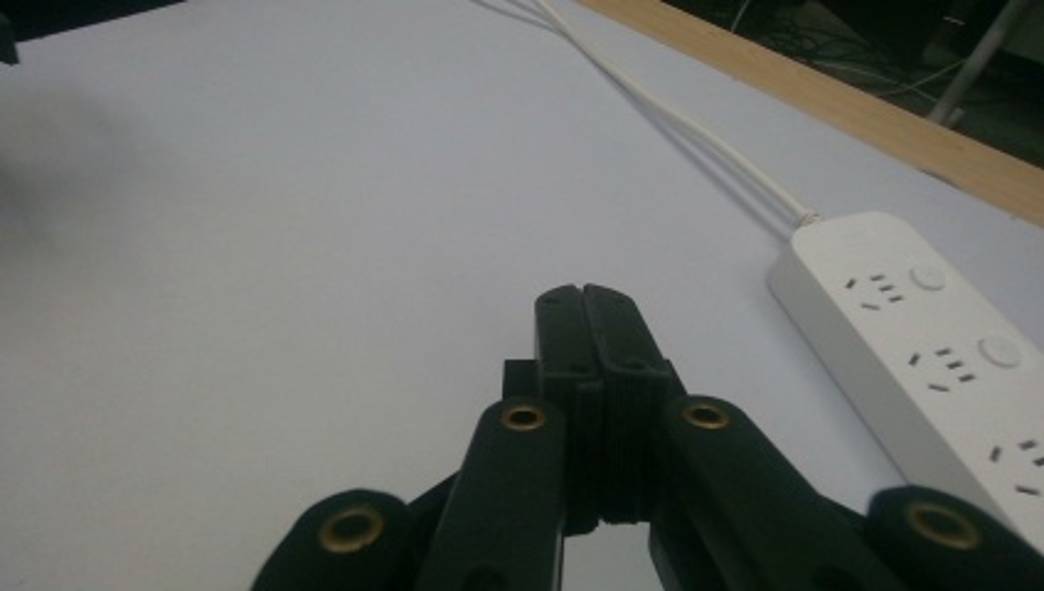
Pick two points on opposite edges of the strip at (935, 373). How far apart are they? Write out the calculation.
True size ~ 7.7 cm
Endpoints: (876, 435), (996, 311)
Size in the image = sqrt((996 - 876)**2 + (435 - 311)**2) = 173 px
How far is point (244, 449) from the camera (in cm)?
22.2
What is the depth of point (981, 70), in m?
1.291
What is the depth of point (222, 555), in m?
0.197
